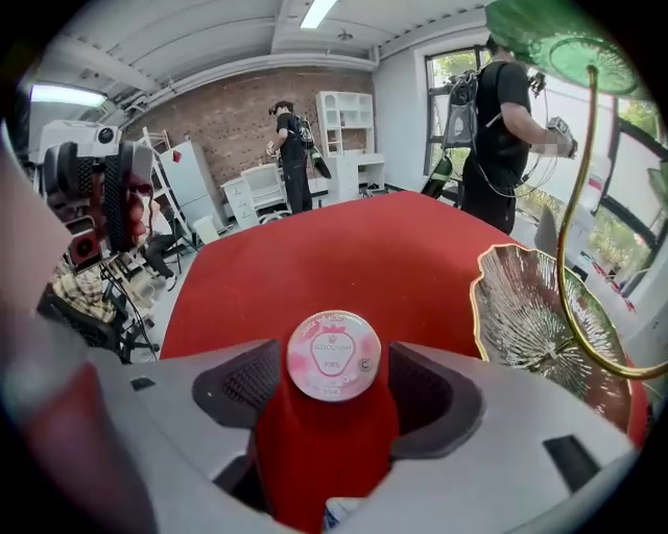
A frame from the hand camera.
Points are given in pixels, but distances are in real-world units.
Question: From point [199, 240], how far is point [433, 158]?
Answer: around 440.9 centimetres

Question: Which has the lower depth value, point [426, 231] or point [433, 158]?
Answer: point [426, 231]

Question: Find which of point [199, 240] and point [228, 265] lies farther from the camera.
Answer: point [199, 240]

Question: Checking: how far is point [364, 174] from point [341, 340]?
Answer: around 384.0 centimetres

